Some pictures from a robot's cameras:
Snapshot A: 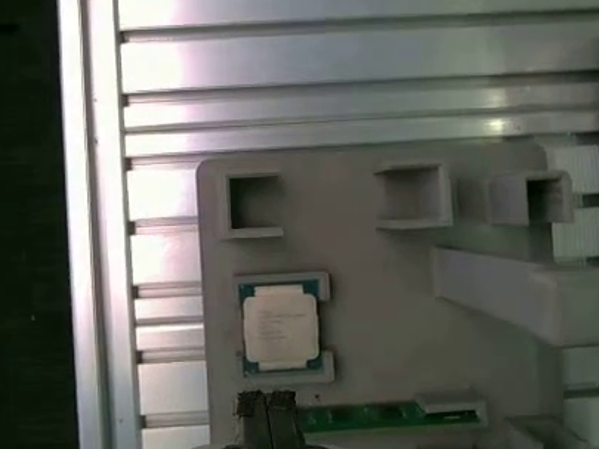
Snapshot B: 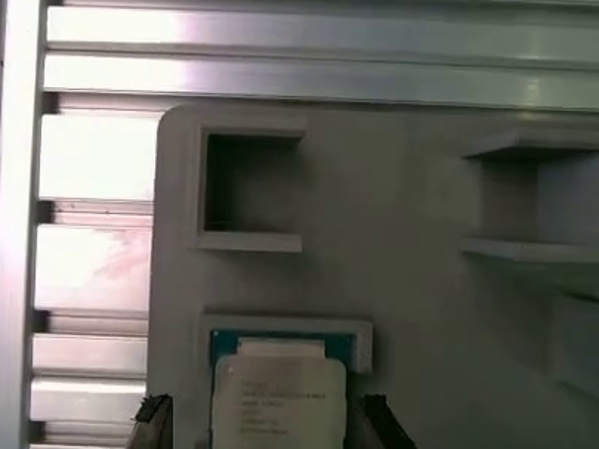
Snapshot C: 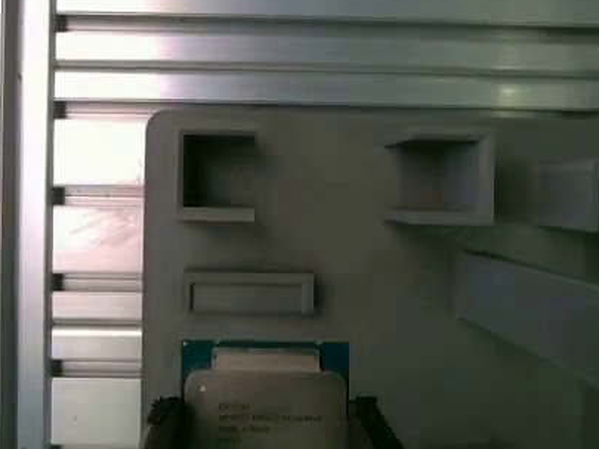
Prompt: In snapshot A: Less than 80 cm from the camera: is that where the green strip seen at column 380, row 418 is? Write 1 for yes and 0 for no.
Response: 1

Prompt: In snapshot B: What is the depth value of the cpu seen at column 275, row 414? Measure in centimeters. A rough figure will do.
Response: ~19 cm

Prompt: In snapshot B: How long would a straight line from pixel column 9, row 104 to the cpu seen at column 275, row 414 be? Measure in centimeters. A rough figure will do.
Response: ~14 cm

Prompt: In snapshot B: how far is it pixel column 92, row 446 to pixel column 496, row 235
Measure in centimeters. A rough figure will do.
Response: ~16 cm

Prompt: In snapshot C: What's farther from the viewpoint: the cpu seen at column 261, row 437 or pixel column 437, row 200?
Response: Pixel column 437, row 200

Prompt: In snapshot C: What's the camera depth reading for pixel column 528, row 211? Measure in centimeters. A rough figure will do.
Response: ~28 cm

